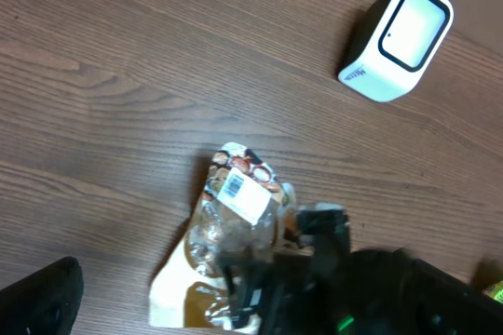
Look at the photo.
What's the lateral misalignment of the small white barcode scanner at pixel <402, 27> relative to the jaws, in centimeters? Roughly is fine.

20 right

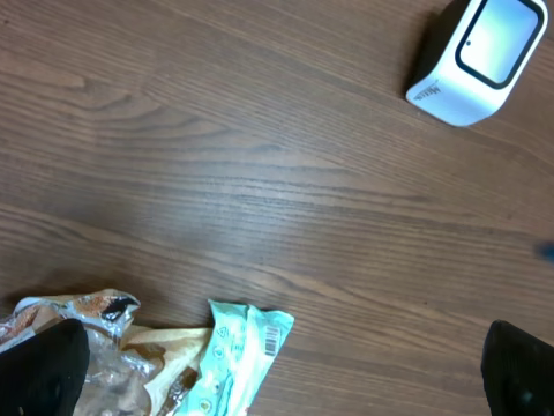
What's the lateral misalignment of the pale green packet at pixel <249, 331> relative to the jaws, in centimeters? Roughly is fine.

3 left

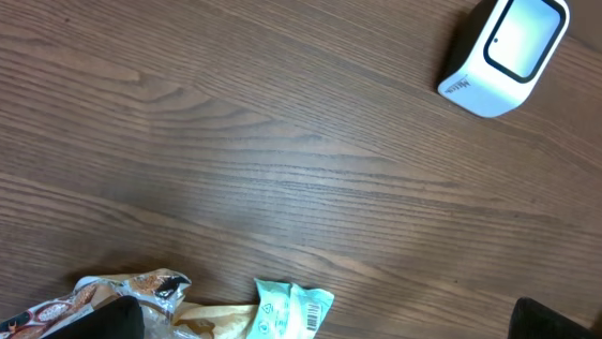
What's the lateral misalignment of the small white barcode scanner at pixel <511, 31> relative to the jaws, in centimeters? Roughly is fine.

20 right

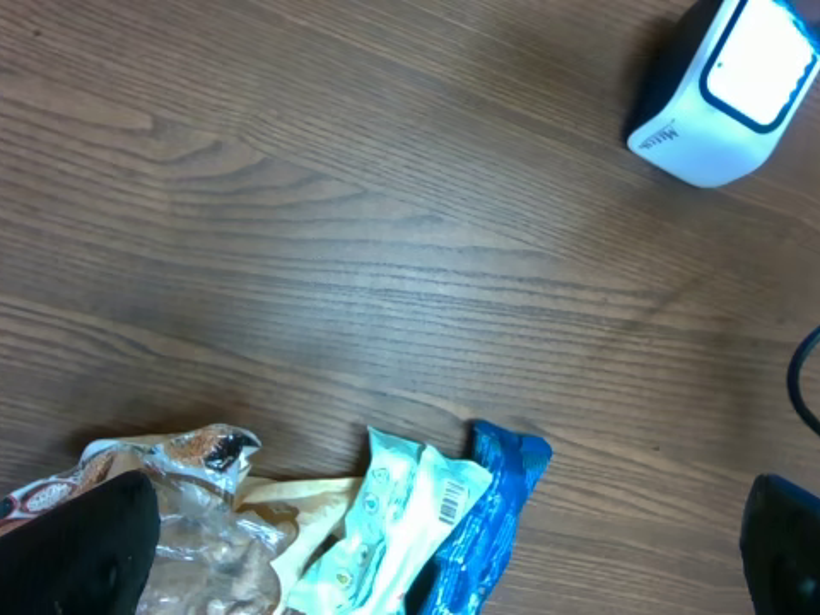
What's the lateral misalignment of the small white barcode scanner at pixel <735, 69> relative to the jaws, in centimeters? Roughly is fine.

20 right

